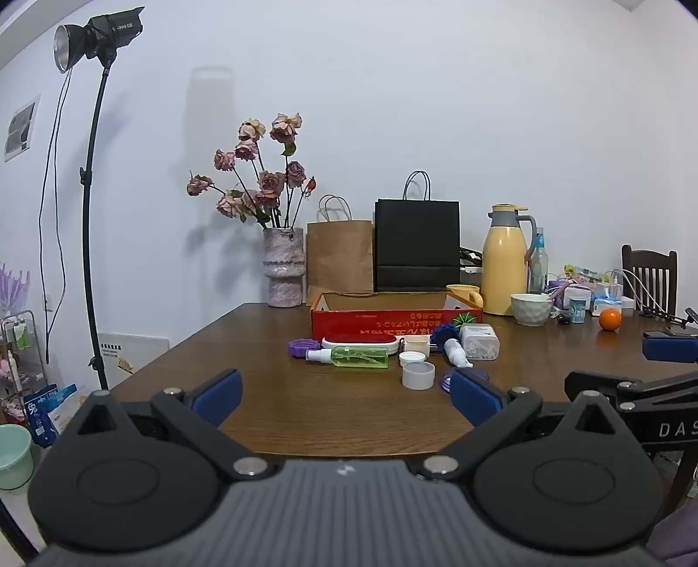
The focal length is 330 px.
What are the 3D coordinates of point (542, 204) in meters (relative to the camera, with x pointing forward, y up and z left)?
(1.009, 0.313, -0.710)

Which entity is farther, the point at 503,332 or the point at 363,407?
the point at 503,332

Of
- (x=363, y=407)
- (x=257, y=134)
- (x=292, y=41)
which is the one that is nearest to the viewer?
(x=363, y=407)

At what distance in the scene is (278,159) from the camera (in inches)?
39.80

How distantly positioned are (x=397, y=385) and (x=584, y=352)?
0.396m

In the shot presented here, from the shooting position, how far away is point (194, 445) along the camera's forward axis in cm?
6.5

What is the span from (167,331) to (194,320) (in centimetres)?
14.2

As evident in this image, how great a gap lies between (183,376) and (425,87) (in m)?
1.126

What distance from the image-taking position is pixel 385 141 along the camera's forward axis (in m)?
0.999

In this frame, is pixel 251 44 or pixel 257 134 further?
pixel 251 44

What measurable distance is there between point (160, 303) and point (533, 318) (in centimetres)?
122.9

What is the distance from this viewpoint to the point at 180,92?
0.977m

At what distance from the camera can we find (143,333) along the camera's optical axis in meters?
1.116

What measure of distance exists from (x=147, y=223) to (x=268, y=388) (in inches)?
38.89

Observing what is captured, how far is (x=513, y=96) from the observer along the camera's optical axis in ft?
3.133

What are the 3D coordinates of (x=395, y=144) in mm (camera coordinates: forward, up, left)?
(999, 484, -158)

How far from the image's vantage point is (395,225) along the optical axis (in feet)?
3.069

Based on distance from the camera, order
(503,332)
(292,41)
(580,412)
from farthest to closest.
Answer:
(292,41)
(503,332)
(580,412)

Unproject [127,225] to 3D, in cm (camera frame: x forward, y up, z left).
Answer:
(105.5, 25.6, 87.0)

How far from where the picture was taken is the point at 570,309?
2.388 feet

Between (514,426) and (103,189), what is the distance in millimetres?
1509

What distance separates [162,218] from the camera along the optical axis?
1050 millimetres

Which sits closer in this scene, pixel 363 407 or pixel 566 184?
pixel 363 407
